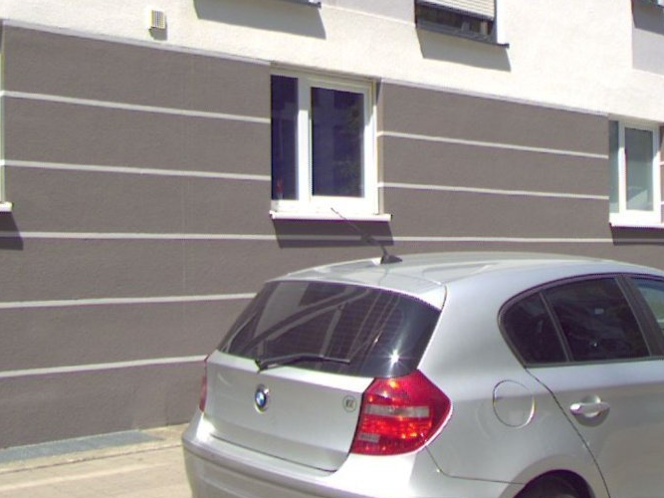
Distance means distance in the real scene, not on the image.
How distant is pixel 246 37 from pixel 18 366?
11.0 ft

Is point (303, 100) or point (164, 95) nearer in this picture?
point (164, 95)

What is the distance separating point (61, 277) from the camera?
7.47 metres

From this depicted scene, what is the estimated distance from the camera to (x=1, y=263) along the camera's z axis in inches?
282

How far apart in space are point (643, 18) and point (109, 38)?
7842mm

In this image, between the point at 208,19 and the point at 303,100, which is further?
the point at 303,100

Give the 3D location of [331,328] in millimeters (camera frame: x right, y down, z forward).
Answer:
(-3, 340, 4443)

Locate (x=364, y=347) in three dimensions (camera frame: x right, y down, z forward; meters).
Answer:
(0.14, 0.41, 4.32)

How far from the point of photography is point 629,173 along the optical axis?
42.0ft

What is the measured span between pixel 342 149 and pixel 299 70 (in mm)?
1015

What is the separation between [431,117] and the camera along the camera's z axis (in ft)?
33.5

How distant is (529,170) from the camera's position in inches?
442

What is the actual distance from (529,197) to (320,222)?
315 centimetres

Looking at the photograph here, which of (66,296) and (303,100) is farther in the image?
(303,100)

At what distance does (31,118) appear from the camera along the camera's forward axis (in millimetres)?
7321

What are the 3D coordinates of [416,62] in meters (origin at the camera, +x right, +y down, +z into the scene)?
(0.86, -1.83, 10.05)

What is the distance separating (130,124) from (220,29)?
1228mm

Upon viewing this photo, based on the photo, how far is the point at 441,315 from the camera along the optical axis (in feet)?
12.4

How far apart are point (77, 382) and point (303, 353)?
3519 millimetres

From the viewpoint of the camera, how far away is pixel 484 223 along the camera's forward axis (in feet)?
35.2

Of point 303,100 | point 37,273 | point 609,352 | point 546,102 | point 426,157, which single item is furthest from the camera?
point 546,102

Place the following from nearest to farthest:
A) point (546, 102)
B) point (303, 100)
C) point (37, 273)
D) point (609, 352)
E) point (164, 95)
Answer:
point (609, 352) < point (37, 273) < point (164, 95) < point (303, 100) < point (546, 102)

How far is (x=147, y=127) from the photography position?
7.99 meters
